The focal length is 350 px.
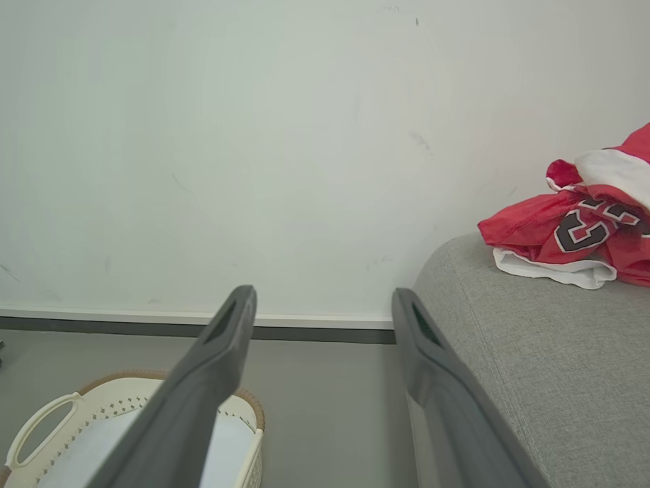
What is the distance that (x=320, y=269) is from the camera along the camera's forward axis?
69.6cm

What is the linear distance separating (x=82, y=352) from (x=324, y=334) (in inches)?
22.21

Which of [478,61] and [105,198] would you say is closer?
[478,61]

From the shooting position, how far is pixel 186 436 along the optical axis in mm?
62

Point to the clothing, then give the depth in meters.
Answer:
[641,211], 0.275 meters

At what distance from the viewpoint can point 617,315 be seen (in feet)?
0.918

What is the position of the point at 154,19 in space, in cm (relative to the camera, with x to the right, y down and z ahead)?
(-25.4, -33.4, 52.9)

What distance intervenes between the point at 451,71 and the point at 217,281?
1.894 ft

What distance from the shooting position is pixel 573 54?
0.495 metres

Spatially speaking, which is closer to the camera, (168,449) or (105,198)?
(168,449)

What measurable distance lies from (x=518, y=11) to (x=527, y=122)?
0.151 meters

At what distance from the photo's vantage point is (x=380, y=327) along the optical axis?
73.1 cm

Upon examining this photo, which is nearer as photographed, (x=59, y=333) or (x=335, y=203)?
(x=335, y=203)

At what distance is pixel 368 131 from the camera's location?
0.572 metres

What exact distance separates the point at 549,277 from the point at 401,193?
31.1 cm

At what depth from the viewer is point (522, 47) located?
500mm

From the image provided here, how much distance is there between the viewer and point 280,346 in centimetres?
77.1

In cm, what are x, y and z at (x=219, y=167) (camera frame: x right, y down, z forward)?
(-18.8, -13.4, 62.1)
